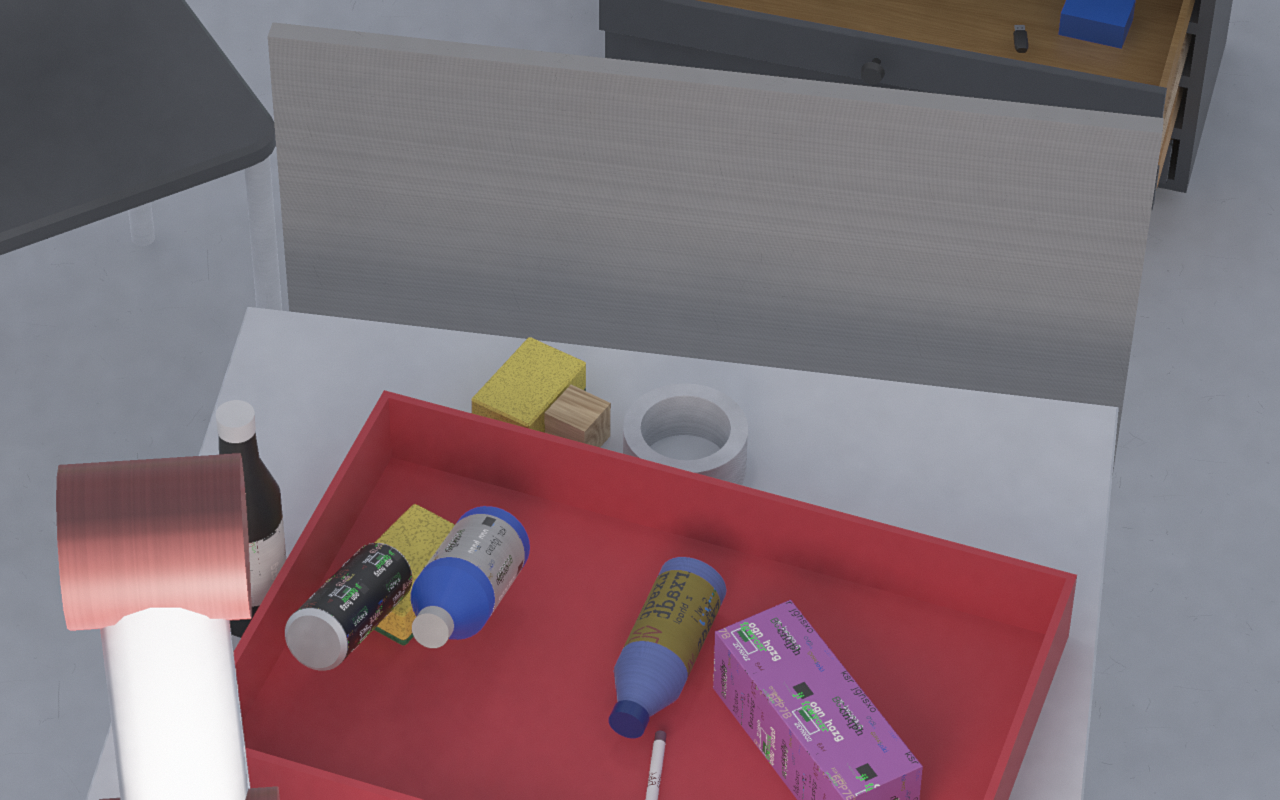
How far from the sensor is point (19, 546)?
4139 mm

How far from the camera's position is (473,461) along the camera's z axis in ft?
10.336

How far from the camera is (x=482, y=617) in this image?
9.626 ft

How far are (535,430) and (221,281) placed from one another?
1.403 metres

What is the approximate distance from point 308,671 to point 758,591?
37.5 centimetres

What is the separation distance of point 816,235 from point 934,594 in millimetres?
452

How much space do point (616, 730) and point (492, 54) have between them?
67.5 centimetres

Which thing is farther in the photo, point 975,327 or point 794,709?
point 975,327

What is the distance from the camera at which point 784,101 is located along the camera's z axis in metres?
3.279

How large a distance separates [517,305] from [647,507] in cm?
44.8

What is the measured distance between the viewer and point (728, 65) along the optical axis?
437.8cm

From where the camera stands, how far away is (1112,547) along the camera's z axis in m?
4.154

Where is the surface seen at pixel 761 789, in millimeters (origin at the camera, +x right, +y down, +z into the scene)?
(95, 305, 2935)

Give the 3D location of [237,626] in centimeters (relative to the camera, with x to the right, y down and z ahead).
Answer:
(-32.6, 18.3, 303.5)

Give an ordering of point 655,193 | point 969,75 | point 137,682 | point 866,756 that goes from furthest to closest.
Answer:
1. point 969,75
2. point 655,193
3. point 866,756
4. point 137,682

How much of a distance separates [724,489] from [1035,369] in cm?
50.5

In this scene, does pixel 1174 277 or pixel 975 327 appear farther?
pixel 1174 277

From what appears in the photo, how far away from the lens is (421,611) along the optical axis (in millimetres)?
2905

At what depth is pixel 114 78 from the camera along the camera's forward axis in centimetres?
399.2

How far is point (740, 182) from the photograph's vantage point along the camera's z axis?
3354 millimetres

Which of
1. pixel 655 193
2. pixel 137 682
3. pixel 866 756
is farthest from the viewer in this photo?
pixel 655 193

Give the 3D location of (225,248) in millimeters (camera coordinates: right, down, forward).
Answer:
(-496, -181, 4479)
